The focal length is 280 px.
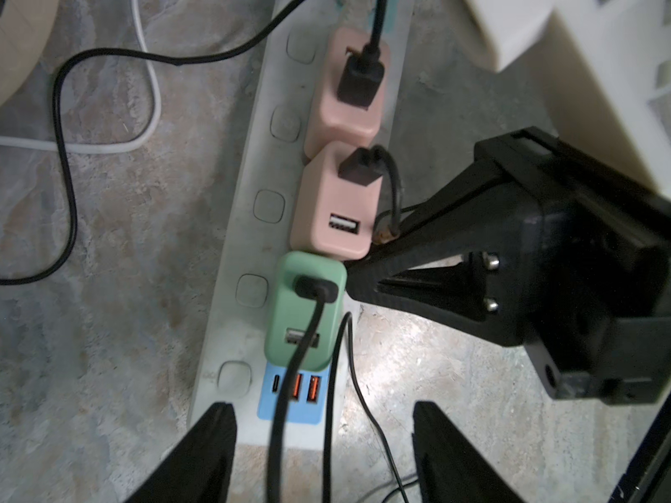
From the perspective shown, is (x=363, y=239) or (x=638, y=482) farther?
(x=638, y=482)

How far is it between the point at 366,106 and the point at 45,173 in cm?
17.2

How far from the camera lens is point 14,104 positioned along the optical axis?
14.2 cm

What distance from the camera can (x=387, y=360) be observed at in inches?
7.51

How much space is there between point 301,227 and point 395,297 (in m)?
0.055

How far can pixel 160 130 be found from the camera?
0.160 metres

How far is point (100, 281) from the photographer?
15.0cm

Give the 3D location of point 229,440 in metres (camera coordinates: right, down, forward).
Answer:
(-0.034, 0.056, 0.086)

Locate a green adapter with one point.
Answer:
(305, 314)

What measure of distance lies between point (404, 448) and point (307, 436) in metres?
0.084

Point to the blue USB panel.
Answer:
(295,406)

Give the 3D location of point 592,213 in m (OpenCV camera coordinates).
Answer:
(0.079, -0.011, 0.090)

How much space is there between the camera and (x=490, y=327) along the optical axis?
0.123m

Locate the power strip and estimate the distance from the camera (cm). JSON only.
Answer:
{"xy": [227, 340], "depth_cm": 13.8}

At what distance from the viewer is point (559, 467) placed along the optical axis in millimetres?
222

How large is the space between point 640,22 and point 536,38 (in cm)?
2.1

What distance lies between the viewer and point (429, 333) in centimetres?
19.9

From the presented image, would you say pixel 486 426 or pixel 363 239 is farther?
pixel 486 426

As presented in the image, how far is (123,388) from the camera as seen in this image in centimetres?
15.1
